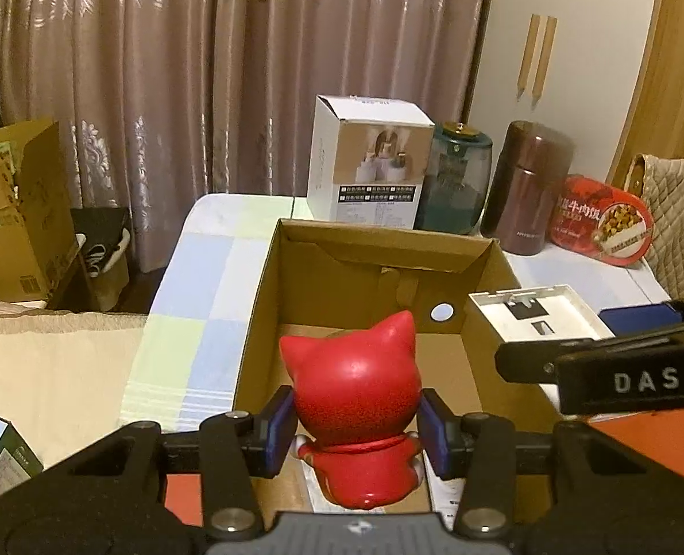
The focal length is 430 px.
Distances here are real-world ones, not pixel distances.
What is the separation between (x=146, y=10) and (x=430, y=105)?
1.063m

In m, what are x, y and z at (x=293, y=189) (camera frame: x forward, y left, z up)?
(1.532, 0.176, 0.319)

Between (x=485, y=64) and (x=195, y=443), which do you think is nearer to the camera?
(x=195, y=443)

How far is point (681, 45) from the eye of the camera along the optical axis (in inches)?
21.08

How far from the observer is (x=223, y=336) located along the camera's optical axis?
0.436 m

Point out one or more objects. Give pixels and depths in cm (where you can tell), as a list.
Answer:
- open brown cardboard box [370,249]: 40.3 cm
- red cat figurine [356,387]: 12.8 cm
- green glass jar [456,181]
- red tin [603,221]: 63.0 cm
- brown flask [528,186]: 58.4 cm
- white carton [367,160]: 53.6 cm

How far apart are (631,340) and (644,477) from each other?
80 mm

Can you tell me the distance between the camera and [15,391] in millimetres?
617

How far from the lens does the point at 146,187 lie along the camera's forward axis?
1.496m

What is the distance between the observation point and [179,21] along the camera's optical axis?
1.164 metres

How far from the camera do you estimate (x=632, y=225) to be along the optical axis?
61.3 cm

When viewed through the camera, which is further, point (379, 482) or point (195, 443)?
point (379, 482)

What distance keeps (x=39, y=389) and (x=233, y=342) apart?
515 mm

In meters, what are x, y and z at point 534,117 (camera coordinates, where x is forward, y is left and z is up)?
(0.979, -0.495, 0.419)

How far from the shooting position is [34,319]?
0.769 meters

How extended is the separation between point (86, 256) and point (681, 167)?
1649 millimetres

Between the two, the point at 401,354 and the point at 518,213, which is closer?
the point at 401,354

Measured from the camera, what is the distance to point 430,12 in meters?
1.237
